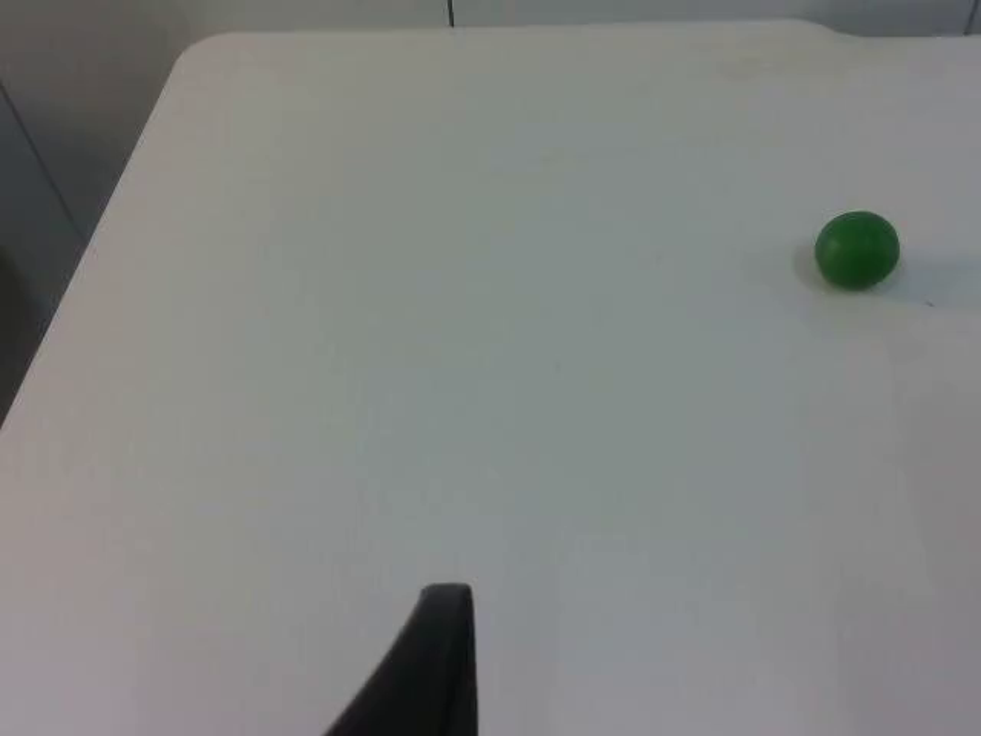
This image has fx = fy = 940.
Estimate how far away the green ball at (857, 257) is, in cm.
51.3
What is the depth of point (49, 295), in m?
1.01
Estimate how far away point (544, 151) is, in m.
0.65
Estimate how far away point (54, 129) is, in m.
0.85
